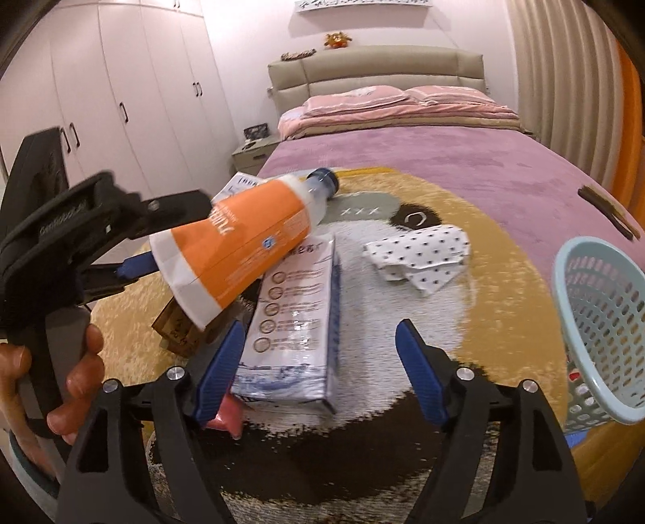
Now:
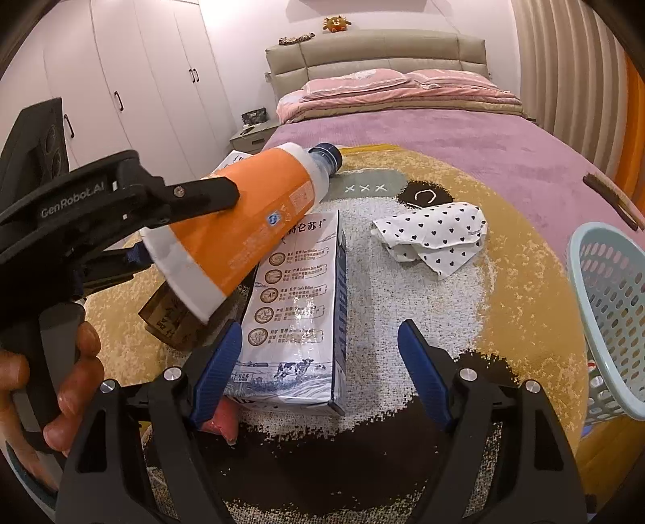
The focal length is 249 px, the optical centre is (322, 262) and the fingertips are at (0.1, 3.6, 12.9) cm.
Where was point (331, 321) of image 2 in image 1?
[325, 332]
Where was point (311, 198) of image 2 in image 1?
[306, 224]
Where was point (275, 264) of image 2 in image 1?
[277, 282]
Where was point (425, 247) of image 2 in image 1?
[412, 267]
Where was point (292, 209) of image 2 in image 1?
[287, 235]
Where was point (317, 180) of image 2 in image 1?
[312, 208]
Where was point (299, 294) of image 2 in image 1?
[298, 308]
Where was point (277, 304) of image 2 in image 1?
[279, 317]
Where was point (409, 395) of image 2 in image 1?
[394, 398]
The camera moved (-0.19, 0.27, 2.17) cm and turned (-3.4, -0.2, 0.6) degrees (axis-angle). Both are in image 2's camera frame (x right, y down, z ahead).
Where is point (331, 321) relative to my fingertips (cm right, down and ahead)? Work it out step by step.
In image 1: (325, 332)
Lens distortion: small
Corrected for the turn = (325, 332) rotated by (3.4, 0.2, -0.6) degrees = (326, 316)
Parallax in x = 326 - 331 = -5 px, too small to triangulate
Depth ~ 11.8 cm
Right of the camera = (x - centre x) * depth / focal length = (331 - 322) * 11.8 / 249 = 0.4 cm
Down from the camera = (y - centre y) * depth / focal length = (321 - 262) * 11.8 / 249 = 2.8 cm
From the fingertips = (right, down, depth) - fingertips = (0.4, 2.8, 11.8) - (0.1, 3.6, 12.9) = (0.3, -0.8, -1.1) cm
Is that point where the fingertips would close? maybe
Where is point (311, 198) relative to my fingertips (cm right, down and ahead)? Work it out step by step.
In image 1: (306, 224)
Lens distortion: too large to triangulate
Depth ~ 16.3 cm
Right of the camera = (x - centre x) * depth / focal length = (311 - 322) * 16.3 / 249 = -0.7 cm
Down from the camera = (y - centre y) * depth / focal length = (198 - 262) * 16.3 / 249 = -4.2 cm
From the fingertips = (right, down, depth) - fingertips = (-0.7, -4.2, 16.3) - (0.1, 3.6, 12.9) = (-0.8, -7.8, 3.4) cm
Is that point where the fingertips would close? no
